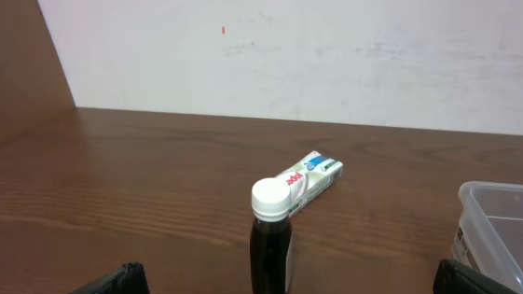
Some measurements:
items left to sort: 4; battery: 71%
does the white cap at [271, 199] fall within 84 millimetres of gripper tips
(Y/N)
N
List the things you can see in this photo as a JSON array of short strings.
["black bottle-like object with a white top", "white and green item with a blue patch", "clear plastic container", "brown wooden surface", "white wall or panel", "black gripper tips"]
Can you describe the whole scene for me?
A brown wooden surface sits in front of a white wall or panel. A dark upright object with a white top stands near the middle, with a white and green item lying behind it and a clear plastic container at the right edge. Two black gripper tips show at the bottom corners.
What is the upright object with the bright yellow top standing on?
Its top is white; it's on a brown wooden surface.
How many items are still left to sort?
There are 4 items left to sort.
